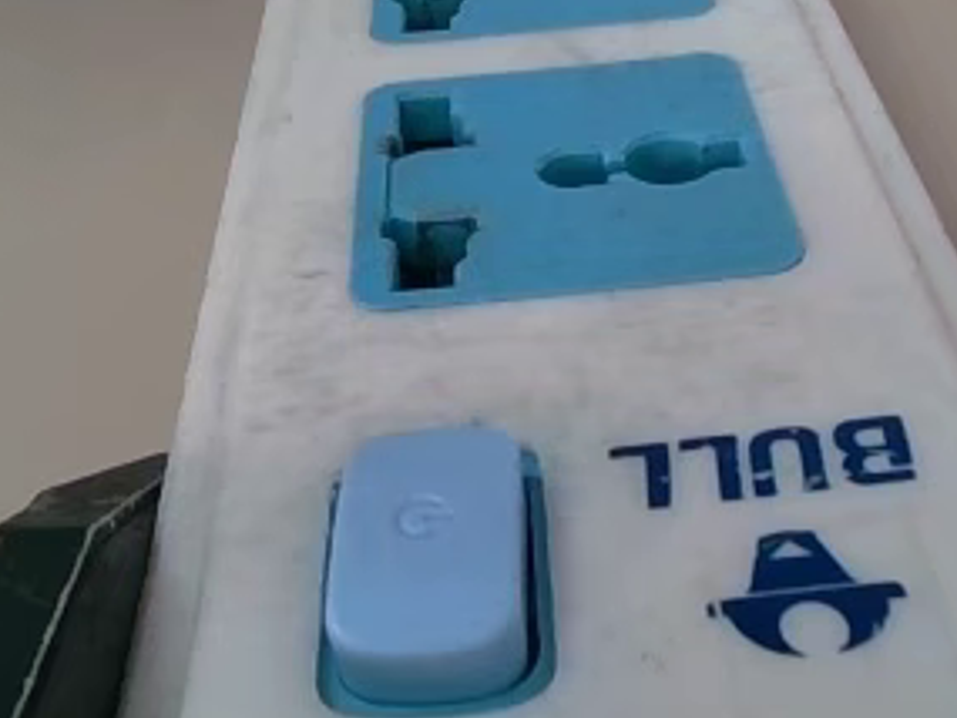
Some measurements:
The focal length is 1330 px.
(1) Looking at the picture, would you say the blue switch @ (428, 541) is left or right of the power strip @ (696, 716)?
Solution: left
(2) On the screen, to get to the power strip @ (696, 716), which vertical direction does the socket @ (542, 182) need to take?
Solution: down
(3) Going by the picture alone, is the socket @ (542, 182) up or down from the blue switch @ (428, 541)? One word.
Solution: up
(4) Against the socket @ (542, 182), is the power strip @ (696, 716) farther from or nearer to the camera? Reply farther or closer.
Solution: closer
